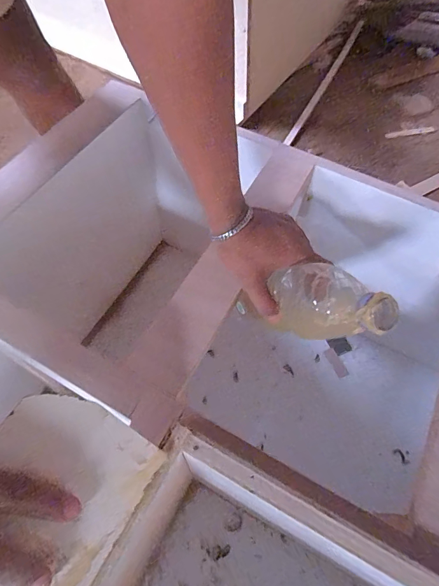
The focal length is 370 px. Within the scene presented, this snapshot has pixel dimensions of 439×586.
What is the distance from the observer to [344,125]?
5.130ft

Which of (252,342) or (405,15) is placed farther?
(405,15)

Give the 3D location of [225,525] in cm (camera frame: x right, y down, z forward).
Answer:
(1.0, 38.2, 60.8)

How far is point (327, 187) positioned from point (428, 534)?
41.9 cm

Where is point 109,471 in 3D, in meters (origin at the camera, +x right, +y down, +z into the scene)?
(-0.081, 0.131, 0.273)

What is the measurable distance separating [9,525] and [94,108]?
1.700 feet

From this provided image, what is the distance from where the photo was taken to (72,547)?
249 mm

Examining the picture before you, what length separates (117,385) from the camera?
0.351 m

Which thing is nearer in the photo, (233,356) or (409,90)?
(233,356)

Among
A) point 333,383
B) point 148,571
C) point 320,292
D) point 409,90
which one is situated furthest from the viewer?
point 409,90

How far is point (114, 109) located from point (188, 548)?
69.1 centimetres

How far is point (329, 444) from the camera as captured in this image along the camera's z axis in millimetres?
690

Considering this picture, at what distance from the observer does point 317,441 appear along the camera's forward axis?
69.1 cm

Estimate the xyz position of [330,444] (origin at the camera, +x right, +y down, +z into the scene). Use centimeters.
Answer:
(20.7, 28.3, 68.9)

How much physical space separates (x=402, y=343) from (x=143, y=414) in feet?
1.906

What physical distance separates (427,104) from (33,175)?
1.292 meters

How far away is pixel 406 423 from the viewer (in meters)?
0.691

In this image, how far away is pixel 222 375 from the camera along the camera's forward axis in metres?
0.731

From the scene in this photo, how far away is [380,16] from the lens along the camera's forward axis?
5.311 ft

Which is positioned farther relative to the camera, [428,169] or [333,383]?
[428,169]

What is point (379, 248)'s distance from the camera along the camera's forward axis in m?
0.577

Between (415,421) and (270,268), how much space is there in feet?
1.638

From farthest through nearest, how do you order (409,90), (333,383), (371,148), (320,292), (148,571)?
(371,148) > (409,90) > (333,383) > (148,571) > (320,292)
